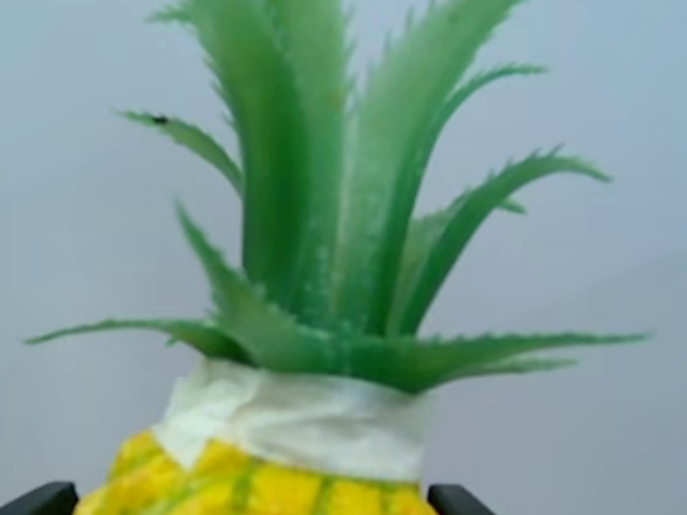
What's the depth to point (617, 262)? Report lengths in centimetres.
Depth: 31.2 cm.
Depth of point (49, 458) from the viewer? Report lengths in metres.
0.444 m, roughly.
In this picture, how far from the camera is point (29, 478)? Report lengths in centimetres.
Its depth is about 45.6 cm.
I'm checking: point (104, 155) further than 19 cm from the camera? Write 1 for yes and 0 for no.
1
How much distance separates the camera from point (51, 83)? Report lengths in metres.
Close to 0.351 m.
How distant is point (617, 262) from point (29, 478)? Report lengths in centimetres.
Close to 39.4 cm.
